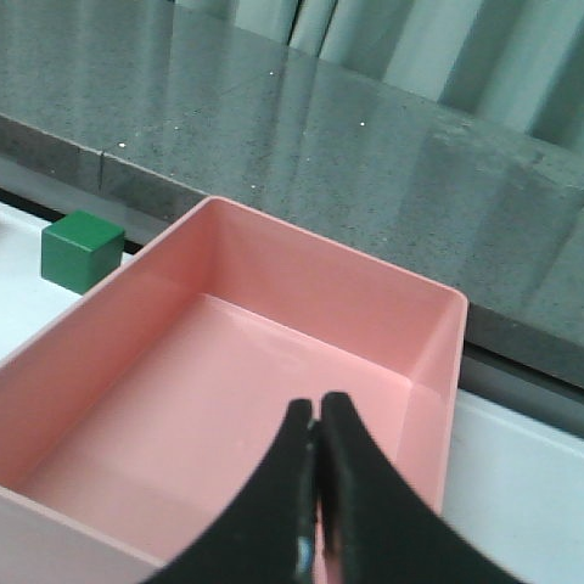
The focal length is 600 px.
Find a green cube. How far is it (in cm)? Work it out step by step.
Pixel: (82, 248)
Opposite edges: (65, 287), (94, 215)
Apparent size = sqrt((94 - 65)^2 + (287 - 215)^2) = 78 px
Physical size ≈ 6.9 cm
Depth = focal length * physical size / apparent size = 600 * 6.9 / 78 = 53.1 cm
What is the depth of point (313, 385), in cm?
50.5
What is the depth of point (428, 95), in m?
1.08
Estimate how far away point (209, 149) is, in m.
0.62
